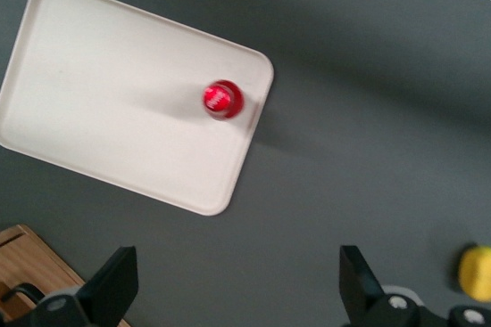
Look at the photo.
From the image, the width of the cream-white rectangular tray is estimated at 26.5 cm.
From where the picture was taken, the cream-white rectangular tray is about 51.9 cm away.
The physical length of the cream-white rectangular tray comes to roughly 37.9 cm.
